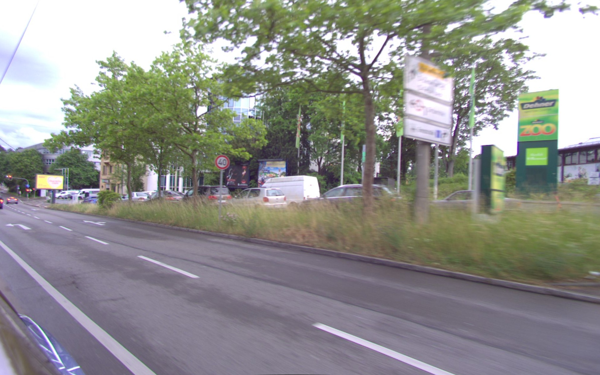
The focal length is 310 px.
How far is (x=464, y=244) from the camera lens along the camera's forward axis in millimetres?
6531

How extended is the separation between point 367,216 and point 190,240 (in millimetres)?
6830

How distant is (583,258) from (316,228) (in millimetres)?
5976

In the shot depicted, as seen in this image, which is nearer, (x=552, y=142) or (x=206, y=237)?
(x=206, y=237)

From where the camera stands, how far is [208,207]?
1515 cm

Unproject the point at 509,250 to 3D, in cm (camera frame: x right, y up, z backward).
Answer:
(413, -119, -600)

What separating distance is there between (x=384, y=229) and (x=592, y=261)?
3.96 meters

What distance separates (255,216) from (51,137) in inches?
711

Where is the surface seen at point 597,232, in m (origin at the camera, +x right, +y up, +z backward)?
(5.66, -0.85, -5.85)

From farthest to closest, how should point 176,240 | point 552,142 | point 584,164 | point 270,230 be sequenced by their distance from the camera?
point 584,164 → point 552,142 → point 176,240 → point 270,230

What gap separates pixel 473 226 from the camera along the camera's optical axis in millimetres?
7000

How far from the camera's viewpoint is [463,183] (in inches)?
1151

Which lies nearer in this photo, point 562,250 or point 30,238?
point 562,250

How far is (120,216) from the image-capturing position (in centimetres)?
2140

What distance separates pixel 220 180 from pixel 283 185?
1396cm

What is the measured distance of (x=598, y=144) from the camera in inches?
1524

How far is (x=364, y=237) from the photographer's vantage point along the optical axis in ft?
26.3

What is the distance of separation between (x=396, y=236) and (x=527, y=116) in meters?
17.4

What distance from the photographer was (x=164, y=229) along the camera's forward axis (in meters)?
15.3

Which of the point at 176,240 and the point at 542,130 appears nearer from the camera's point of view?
the point at 176,240

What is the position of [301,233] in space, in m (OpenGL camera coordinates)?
(0.18, -1.39, -9.49)

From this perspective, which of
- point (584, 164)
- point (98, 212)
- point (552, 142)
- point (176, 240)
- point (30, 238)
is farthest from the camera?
point (584, 164)

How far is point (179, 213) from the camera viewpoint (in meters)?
16.0
